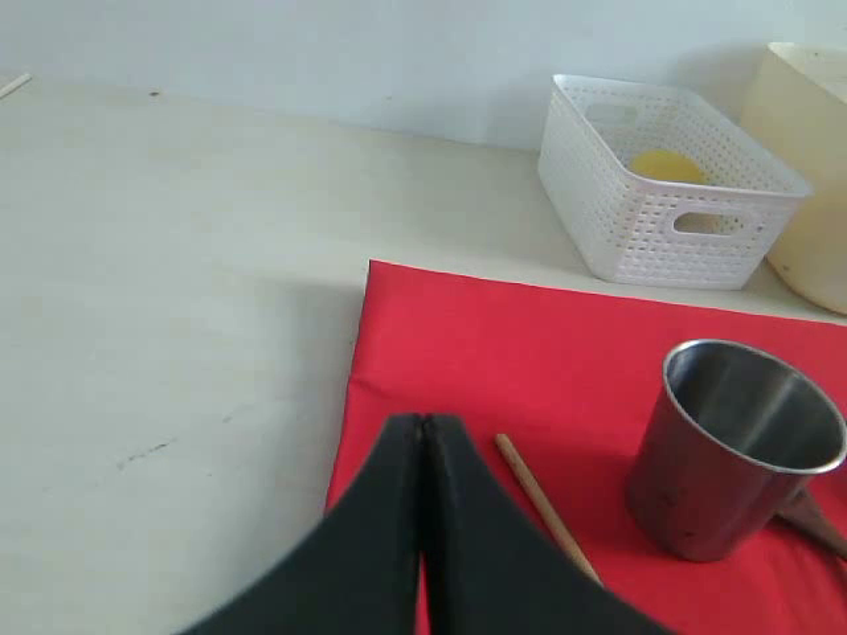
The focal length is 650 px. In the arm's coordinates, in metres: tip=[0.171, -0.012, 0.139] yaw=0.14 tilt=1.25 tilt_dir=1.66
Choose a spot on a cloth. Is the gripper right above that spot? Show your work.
Cloth: pixel (548, 367)
Going straight down, the gripper lands: below the picture
Offset right in the picture ≈ 0.100 m
Offset up in the picture ≈ 0.199 m
Picture right, in the arm's axes = (cos(yaw), sin(yaw)) = (cos(0.14), sin(0.14)) = (0.990, 0.140)
Picture up, in the arm's axes = (-sin(yaw), cos(yaw)) = (-0.140, 0.990)
Move = offset right × picture right + offset up × picture up = 0.100 × (0.990, 0.140) + 0.199 × (-0.140, 0.990) = (0.071, 0.211) m
Target = tip + move = (0.171, -0.012) + (0.071, 0.211) = (0.242, 0.199) m
Distance to move = √(0.071² + 0.211²) = 0.223 m
Lined up (within 0.02 m)? 0.223 ≥ 0.02, so no
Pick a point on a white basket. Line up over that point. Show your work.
White basket: pixel (639, 230)
Going straight down, the gripper lands: below the picture
Offset right in the picture ≈ 0.173 m
Offset up in the picture ≈ 0.309 m
Picture right, in the arm's axes = (cos(yaw), sin(yaw)) = (cos(0.14), sin(0.14)) = (0.990, 0.140)
Picture up, in the arm's axes = (-sin(yaw), cos(yaw)) = (-0.140, 0.990)
Move = offset right × picture right + offset up × picture up = 0.173 × (0.990, 0.140) + 0.309 × (-0.140, 0.990) = (0.128, 0.330) m
Target = tip + move = (0.171, -0.012) + (0.128, 0.330) = (0.299, 0.318) m
Distance to move = √(0.128² + 0.330²) = 0.354 m
Lined up before moving (within 0.02 m)? 0.354 ≥ 0.02, so no
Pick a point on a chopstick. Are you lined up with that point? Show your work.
Chopstick: pixel (539, 499)
Going straight down, the gripper lands: below the picture
Offset right in the picture ≈ 0.080 m
Offset up in the picture ≈ 0.107 m
Picture right, in the arm's axes = (cos(yaw), sin(yaw)) = (cos(0.14), sin(0.14)) = (0.990, 0.140)
Picture up, in the arm's axes = (-sin(yaw), cos(yaw)) = (-0.140, 0.990)
Move = offset right × picture right + offset up × picture up = 0.080 × (0.990, 0.140) + 0.107 × (-0.140, 0.990) = (0.064, 0.117) m
Target = tip + move = (0.171, -0.012) + (0.064, 0.117) = (0.235, 0.105) m
Distance to move = √(0.064² + 0.117²) = 0.133 m
Lined up (within 0.02 m)? 0.133 ≥ 0.02, so no
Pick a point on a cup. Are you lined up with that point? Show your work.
Cup: pixel (743, 429)
Going straight down, the gripper lands: below the picture
Offset right in the picture ≈ 0.175 m
Offset up in the picture ≈ 0.132 m
Picture right, in the arm's axes = (cos(yaw), sin(yaw)) = (cos(0.14), sin(0.14)) = (0.990, 0.140)
Picture up, in the arm's axes = (-sin(yaw), cos(yaw)) = (-0.140, 0.990)
Move = offset right × picture right + offset up × picture up = 0.175 × (0.990, 0.140) + 0.132 × (-0.140, 0.990) = (0.155, 0.155) m
Target = tip + move = (0.171, -0.012) + (0.155, 0.155) = (0.326, 0.143) m
Distance to move = √(0.155² + 0.155²) = 0.219 m
Lined up (within 0.02 m)? 0.219 ≥ 0.02, so no
